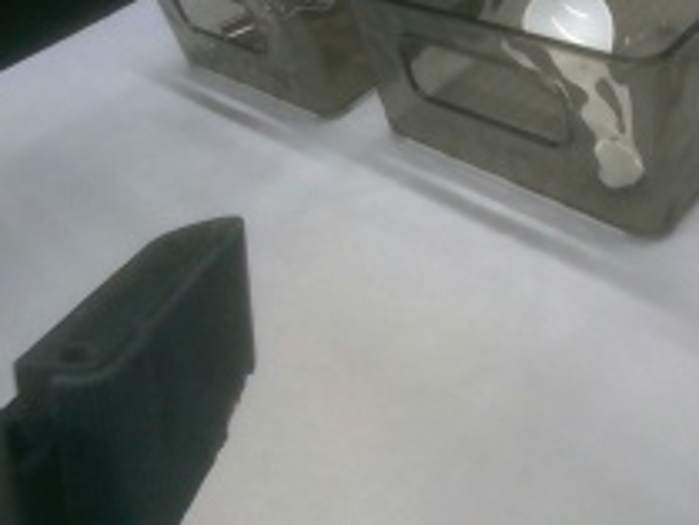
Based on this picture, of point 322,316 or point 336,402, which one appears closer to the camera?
point 336,402

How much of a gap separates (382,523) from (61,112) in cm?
34.7

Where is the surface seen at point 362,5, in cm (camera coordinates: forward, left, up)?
(29.0, -0.6, 10.5)

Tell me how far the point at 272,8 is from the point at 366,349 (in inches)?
6.64

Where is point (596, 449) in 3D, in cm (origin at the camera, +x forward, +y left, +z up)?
(20.5, -7.1, -5.4)

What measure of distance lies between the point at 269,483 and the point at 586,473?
9.6cm

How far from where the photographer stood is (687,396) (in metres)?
0.207

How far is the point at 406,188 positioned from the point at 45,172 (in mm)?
210

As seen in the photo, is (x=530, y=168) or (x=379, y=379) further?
(x=530, y=168)

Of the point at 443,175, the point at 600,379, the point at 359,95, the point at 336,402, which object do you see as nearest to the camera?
the point at 600,379

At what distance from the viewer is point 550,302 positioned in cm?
24.7

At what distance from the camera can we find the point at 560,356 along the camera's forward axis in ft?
0.757

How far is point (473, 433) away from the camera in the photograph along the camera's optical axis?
0.222 m

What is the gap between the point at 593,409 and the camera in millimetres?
214

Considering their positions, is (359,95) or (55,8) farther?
(55,8)

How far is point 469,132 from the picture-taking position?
29.2 cm

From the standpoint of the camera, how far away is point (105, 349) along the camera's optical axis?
0.070 metres

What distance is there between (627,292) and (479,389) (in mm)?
61

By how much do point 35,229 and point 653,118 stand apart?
294mm

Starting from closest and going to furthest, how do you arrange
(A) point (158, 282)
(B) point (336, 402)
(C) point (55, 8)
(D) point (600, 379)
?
(A) point (158, 282)
(D) point (600, 379)
(B) point (336, 402)
(C) point (55, 8)

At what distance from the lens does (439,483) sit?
0.215 m

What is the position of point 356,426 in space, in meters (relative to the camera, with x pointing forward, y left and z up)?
(0.237, -0.003, -0.052)

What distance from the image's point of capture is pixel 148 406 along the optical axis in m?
0.073
